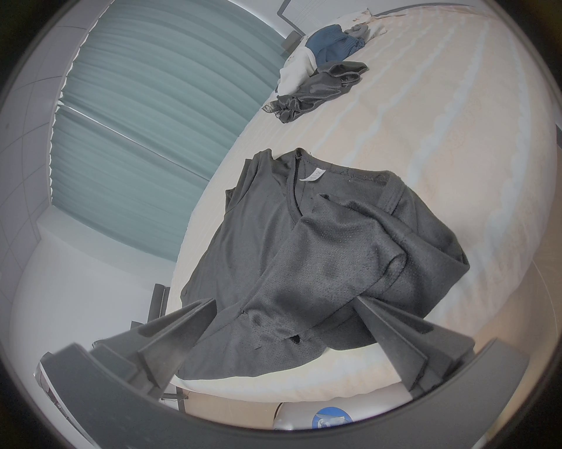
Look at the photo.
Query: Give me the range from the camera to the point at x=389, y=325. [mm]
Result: 53 millimetres
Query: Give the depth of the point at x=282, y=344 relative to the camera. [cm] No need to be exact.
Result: 11 centimetres
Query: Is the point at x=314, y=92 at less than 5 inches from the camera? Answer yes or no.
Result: no
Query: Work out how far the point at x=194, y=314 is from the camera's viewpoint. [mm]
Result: 66 millimetres
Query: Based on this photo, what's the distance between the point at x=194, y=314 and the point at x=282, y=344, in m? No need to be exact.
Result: 0.09 metres
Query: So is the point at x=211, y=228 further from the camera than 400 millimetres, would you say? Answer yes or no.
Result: yes
